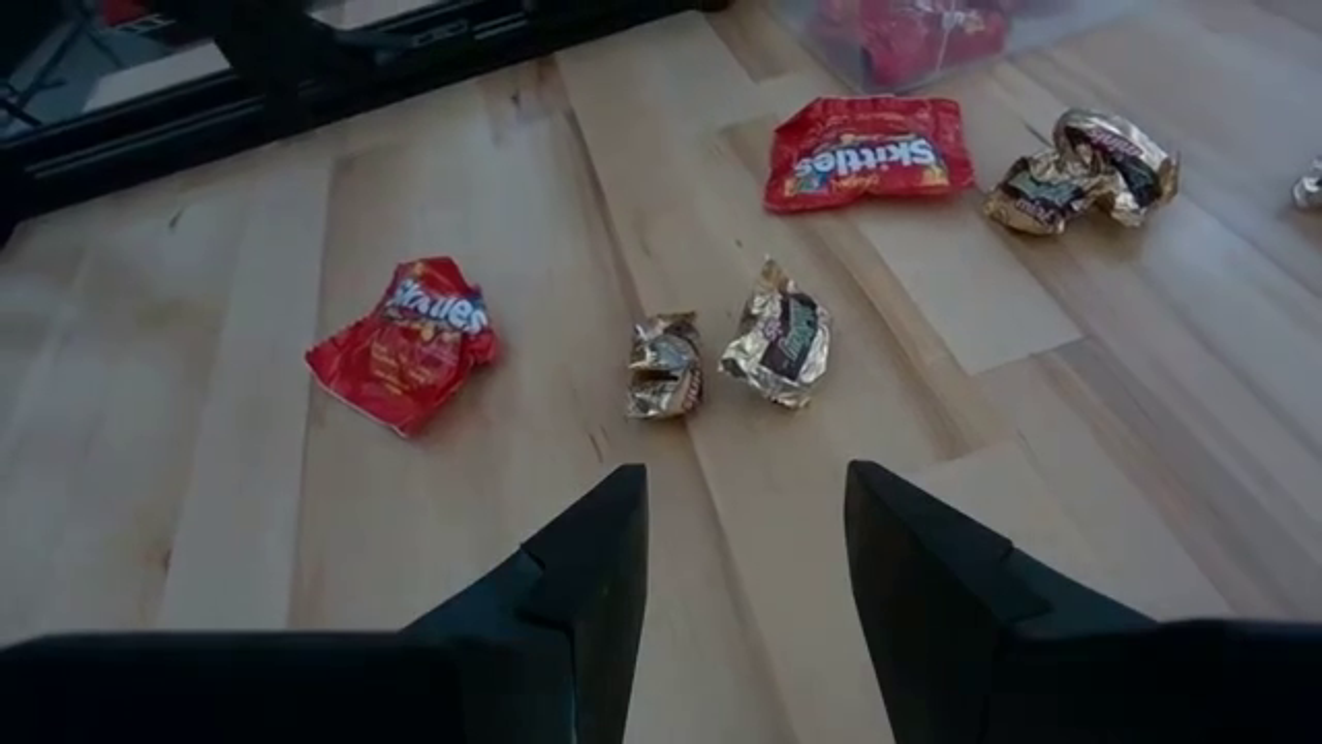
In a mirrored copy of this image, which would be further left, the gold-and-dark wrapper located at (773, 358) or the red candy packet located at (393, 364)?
The gold-and-dark wrapper

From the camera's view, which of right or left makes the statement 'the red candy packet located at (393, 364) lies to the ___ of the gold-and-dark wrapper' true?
Left

